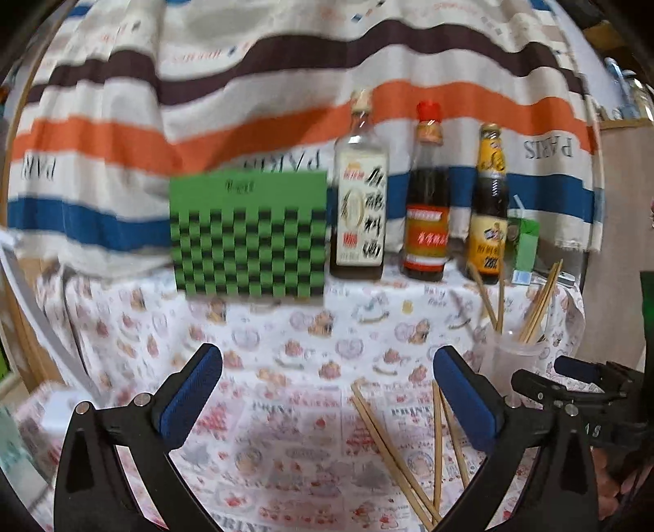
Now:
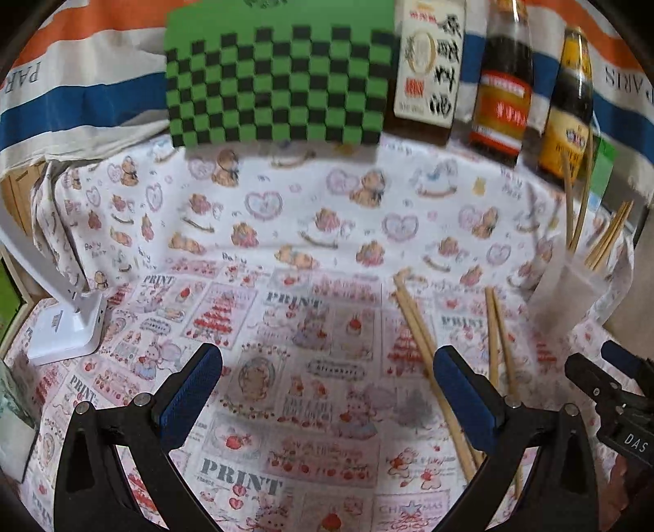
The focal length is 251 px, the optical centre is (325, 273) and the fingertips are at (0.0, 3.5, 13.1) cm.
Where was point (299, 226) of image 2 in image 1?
[273, 353]
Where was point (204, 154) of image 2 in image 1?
[200, 299]
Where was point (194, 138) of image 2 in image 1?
[193, 287]
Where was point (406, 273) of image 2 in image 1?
[361, 382]
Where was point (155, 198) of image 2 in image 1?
[160, 324]
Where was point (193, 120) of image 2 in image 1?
[193, 274]
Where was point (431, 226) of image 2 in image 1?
[374, 344]
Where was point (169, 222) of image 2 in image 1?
[172, 345]
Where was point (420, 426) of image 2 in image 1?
[375, 486]
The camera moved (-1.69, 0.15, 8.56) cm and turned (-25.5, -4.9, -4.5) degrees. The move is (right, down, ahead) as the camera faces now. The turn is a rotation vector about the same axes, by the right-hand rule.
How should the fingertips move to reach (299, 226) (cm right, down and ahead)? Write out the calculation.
Same point in image 1: (273, 353)
Lens distortion: small
Without the rotation = (273, 353) rotated by (25.5, 4.9, 4.5) degrees = (295, 235)
Shift in y = 235 - 226 = 9 px, too small to triangulate
Estimated depth: about 23.9 cm
Right of the camera = (x - centre x) * depth / focal length = (299 - 325) * 23.9 / 251 = -2.5 cm
Down from the camera = (y - centre y) * depth / focal length = (226 - 273) * 23.9 / 251 = -4.5 cm
From the fingertips = (right, down, depth) - fingertips = (-2.5, -4.5, 23.9) - (0.0, 3.5, 13.1) = (-2.5, -8.0, 10.8) cm
Would the fingertips close on that exact spot? no
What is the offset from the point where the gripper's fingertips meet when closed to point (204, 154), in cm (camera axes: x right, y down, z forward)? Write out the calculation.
Same point in image 1: (200, 299)
Lens distortion: too large to triangulate
Estimated depth: about 19.1 cm
Right of the camera: about -11.0 cm
Down from the camera: about -10.7 cm
From the fingertips = (right, down, depth) - fingertips = (-11.0, -10.7, 19.1) - (0.0, 3.5, 13.1) = (-11.0, -14.2, 6.0) cm
Would the fingertips close on that exact spot? no
